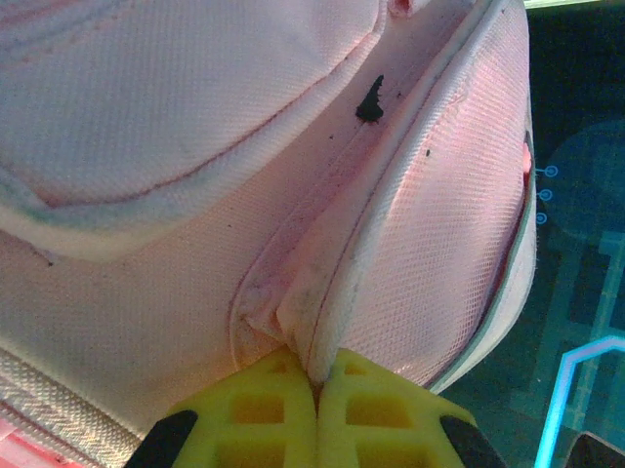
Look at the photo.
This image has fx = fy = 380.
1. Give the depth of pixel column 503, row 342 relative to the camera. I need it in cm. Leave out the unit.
61.2
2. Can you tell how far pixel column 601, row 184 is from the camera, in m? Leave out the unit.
0.546
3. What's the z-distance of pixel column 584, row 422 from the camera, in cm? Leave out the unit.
55.1
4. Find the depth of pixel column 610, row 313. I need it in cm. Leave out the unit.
53.7
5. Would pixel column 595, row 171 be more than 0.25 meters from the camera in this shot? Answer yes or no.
yes
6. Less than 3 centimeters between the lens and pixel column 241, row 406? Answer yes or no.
no
